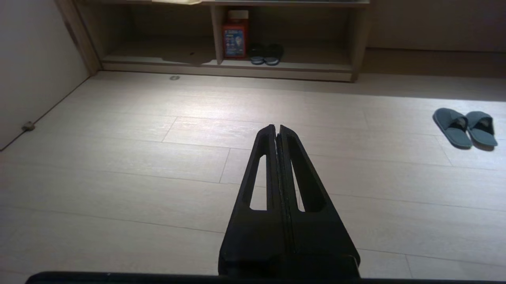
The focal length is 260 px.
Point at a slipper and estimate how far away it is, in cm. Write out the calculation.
Position in the image: (450, 120)
Opposite edges: (445, 135), (467, 119)
Size in the image = √((467 − 445)² + (135 − 119)²) = 27 px
Actual size ≈ 11.6 cm
Distance from the camera = focal length × actual size / size in the image = 260 × 11.6 / 27 = 111.7 cm
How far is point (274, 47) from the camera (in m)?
1.660
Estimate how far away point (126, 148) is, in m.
1.122
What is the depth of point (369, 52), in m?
1.803
